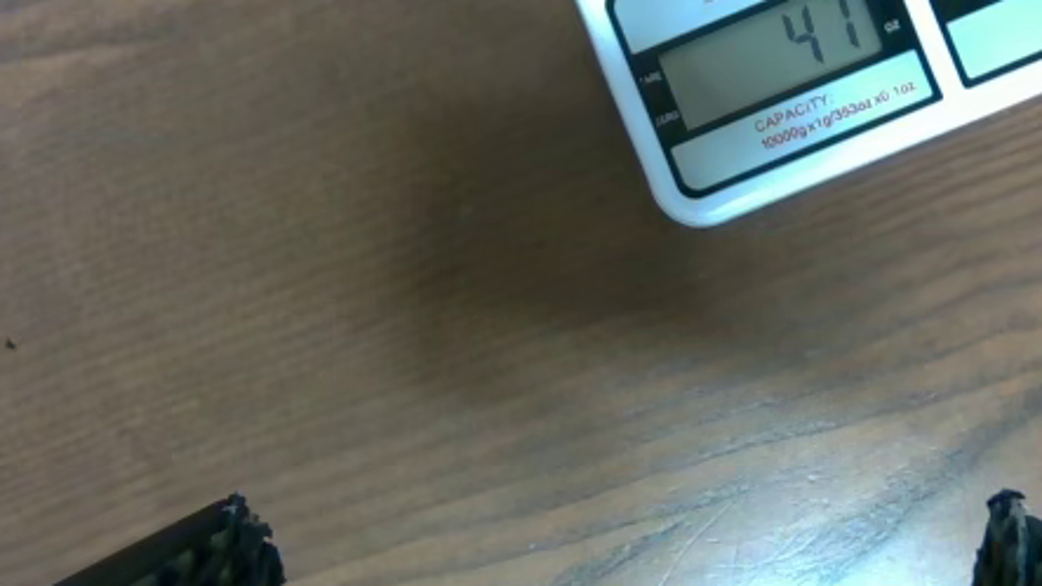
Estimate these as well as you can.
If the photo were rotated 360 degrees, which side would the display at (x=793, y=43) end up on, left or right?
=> right
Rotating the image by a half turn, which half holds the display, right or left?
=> left
